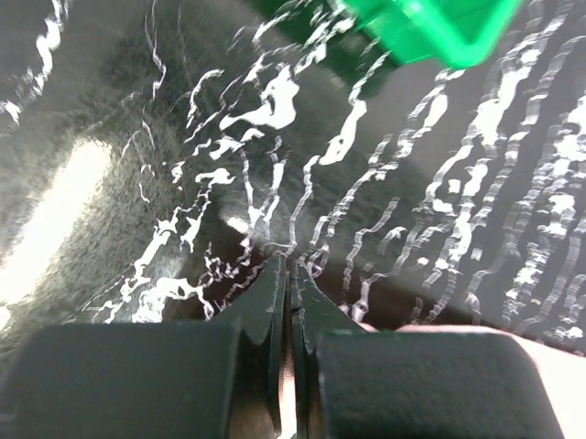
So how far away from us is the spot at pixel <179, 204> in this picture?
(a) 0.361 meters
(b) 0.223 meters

(b)

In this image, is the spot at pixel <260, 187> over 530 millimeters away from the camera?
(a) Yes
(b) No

(b)

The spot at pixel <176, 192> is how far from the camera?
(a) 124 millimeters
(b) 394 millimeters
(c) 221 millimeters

(c)

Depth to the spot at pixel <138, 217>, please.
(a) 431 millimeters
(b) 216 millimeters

(b)

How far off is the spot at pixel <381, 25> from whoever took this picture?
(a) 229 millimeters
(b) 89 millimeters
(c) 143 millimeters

(a)

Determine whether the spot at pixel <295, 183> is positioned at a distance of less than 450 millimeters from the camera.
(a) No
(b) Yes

(b)

